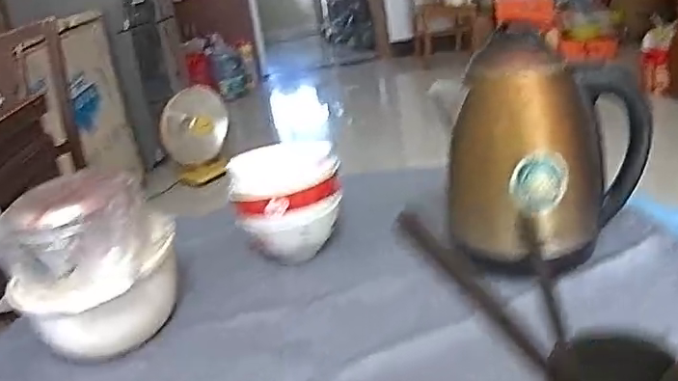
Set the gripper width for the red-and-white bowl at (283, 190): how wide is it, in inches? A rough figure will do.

approx. 4 in

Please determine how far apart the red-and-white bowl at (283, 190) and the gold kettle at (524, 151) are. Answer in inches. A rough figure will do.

approx. 9 in

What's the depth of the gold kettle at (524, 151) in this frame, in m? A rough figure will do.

approx. 0.51 m

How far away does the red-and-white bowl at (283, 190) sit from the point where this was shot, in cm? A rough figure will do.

approx. 59 cm

